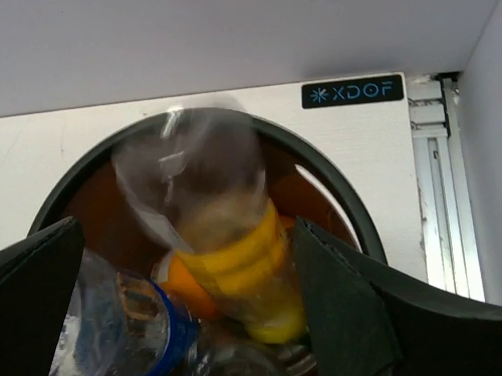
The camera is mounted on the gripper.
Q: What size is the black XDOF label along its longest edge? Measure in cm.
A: 11.0 cm
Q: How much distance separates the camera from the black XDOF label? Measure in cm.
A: 45.2 cm
